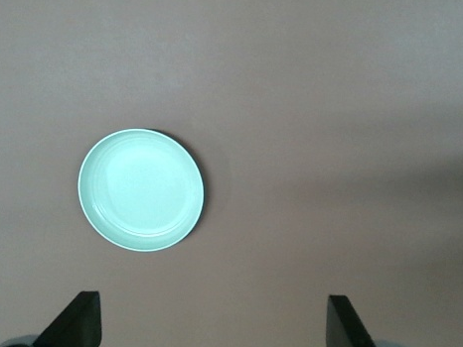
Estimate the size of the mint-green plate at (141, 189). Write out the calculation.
Real size ≈ 20.0 cm
Opposite edges: (95, 145), (186, 235)
Size in the image = √((186 − 95)² + (235 − 145)²) = 128 px
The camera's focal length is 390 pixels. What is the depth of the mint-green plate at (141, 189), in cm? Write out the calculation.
Depth = focal length × real size / size in the image = 390 × 20.0 / 128 = 60.9 cm
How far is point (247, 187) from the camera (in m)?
0.62
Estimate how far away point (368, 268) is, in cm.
63.9
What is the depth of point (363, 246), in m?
0.63
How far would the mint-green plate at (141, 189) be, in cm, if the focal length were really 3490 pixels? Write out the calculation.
Depth = focal length × real size / size in the image = 3490 × 20.0 / 128 = 545.3 cm
